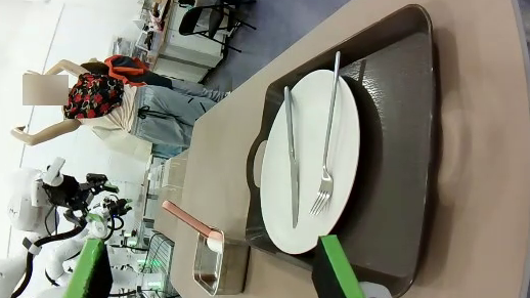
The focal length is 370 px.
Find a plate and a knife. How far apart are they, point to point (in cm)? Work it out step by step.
Plate: pixel (311, 93), depth ≈ 52.3 cm
Knife: pixel (288, 96), depth ≈ 57.6 cm
Gap in the image plane ≈ 2.5 cm
Depth gap = 57.6 - 52.3 = 5.3 cm
Total distance = √(gap in the image plane² + depth gap²) = √(2.5² + 5.3²) = 5.9 cm
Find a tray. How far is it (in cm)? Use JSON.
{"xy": [390, 74], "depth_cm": 38.5}
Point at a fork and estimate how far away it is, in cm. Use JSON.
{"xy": [324, 194], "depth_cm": 45.1}
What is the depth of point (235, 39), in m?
3.825
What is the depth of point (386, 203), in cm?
35.6
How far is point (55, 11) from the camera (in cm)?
399.3
